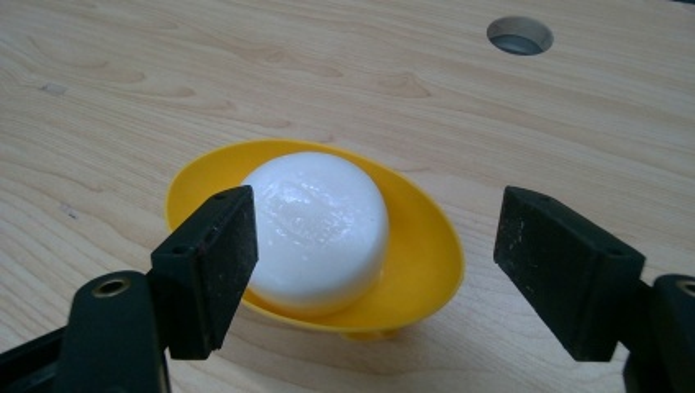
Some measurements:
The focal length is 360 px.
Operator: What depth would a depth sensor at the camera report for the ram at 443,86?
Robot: can't see any ram
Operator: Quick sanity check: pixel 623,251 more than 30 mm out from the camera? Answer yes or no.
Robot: yes
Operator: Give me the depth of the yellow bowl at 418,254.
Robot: 151 mm
